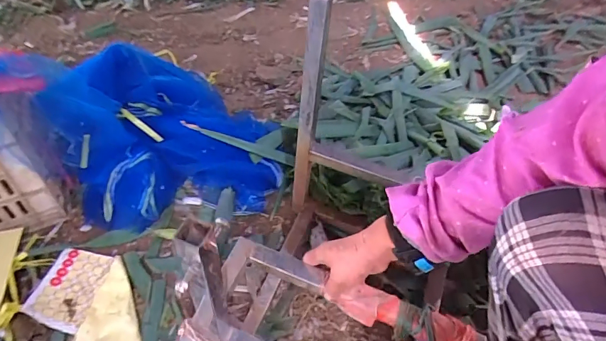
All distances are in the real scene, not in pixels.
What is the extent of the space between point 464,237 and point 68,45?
1.729 metres

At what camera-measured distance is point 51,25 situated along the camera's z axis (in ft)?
5.709

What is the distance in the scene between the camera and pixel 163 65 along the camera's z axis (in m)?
1.179

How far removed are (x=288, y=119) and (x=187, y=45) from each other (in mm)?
646

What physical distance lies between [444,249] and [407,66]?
0.981 meters

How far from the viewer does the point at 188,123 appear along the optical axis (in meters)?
0.920

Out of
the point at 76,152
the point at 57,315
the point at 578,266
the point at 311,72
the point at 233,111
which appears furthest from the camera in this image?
the point at 233,111

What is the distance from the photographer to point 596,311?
305 millimetres

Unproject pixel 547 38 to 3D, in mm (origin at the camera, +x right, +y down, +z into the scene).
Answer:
(847, -459, 1452)

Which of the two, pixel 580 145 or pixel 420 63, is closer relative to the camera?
pixel 580 145

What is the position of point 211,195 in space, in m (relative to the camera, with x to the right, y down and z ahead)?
(-0.206, 0.055, 0.909)

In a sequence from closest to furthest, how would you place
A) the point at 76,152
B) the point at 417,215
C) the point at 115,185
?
the point at 417,215
the point at 115,185
the point at 76,152

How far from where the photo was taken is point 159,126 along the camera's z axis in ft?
3.096

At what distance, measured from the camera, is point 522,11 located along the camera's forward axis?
1.619 meters

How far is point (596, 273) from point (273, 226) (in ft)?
2.153

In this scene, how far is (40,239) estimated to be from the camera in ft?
2.799

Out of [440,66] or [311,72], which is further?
[440,66]

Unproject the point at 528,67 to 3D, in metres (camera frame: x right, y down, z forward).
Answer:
(0.690, -0.318, 1.280)

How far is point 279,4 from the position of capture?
1.820 metres

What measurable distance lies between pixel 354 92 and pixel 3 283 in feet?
3.019

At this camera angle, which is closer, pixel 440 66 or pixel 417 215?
pixel 417 215

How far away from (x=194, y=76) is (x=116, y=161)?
16.98 inches

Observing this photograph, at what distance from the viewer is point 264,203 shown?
2.913ft
